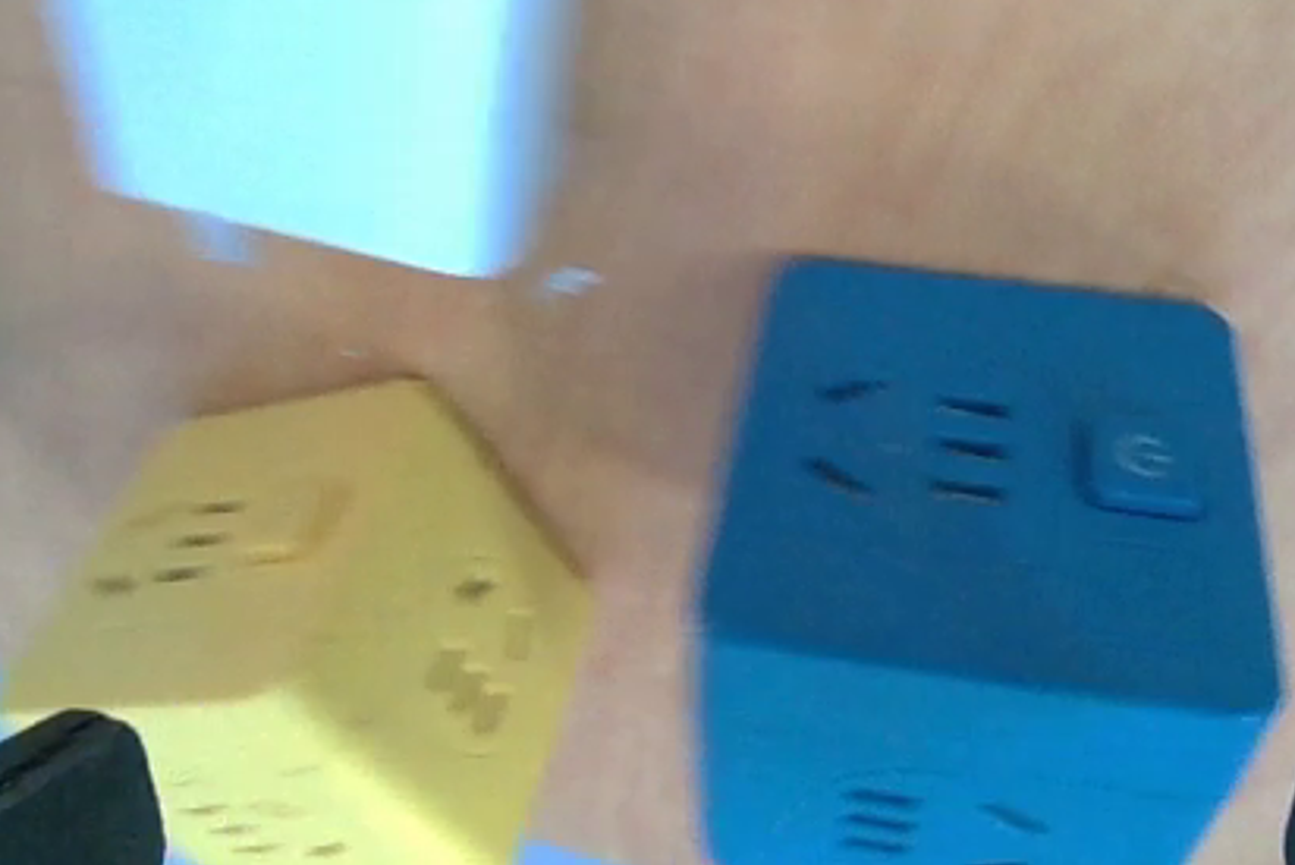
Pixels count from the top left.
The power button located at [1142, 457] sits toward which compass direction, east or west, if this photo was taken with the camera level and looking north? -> east
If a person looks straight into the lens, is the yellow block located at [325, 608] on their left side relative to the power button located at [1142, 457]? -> no
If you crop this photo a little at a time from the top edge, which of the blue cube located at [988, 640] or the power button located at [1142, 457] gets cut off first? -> the power button
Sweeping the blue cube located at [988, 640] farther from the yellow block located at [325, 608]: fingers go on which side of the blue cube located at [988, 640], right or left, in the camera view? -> left
